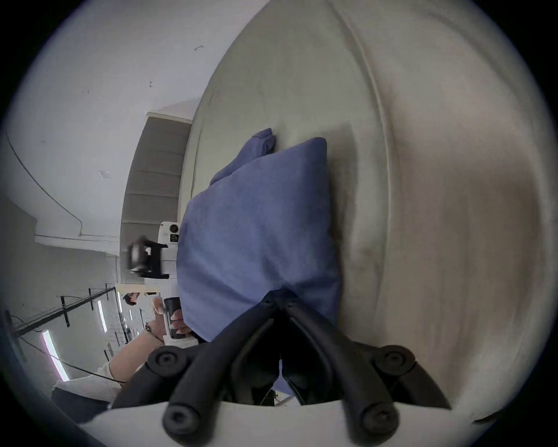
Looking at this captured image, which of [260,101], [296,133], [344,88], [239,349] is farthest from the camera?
[260,101]

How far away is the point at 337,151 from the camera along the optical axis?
0.283ft

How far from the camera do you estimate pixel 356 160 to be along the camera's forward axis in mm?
77

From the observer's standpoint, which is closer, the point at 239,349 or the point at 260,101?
the point at 239,349

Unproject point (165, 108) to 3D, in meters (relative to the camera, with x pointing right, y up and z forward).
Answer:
(-0.834, 0.849, 0.831)

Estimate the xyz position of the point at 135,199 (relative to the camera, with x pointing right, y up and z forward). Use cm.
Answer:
(-81.7, 14.0, 70.3)

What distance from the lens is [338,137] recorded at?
85mm

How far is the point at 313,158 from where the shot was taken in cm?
9.1

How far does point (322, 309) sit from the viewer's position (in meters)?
0.087

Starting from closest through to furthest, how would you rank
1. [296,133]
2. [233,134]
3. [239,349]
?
1. [239,349]
2. [296,133]
3. [233,134]

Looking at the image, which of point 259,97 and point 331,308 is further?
point 259,97

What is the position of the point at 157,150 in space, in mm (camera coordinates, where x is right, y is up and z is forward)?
(-788, 480, 818)

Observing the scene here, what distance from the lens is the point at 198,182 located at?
14.68 inches

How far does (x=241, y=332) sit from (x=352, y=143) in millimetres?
110

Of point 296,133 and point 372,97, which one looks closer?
point 372,97

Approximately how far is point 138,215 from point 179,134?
63.7cm

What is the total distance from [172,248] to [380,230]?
271mm

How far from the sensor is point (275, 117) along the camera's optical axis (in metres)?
0.135

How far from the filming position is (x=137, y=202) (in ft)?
2.321

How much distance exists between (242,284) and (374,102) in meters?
0.157

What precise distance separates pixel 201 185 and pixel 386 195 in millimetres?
361

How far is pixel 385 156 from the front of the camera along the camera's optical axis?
6.4 centimetres

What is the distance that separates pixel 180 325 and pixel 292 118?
33.1 cm
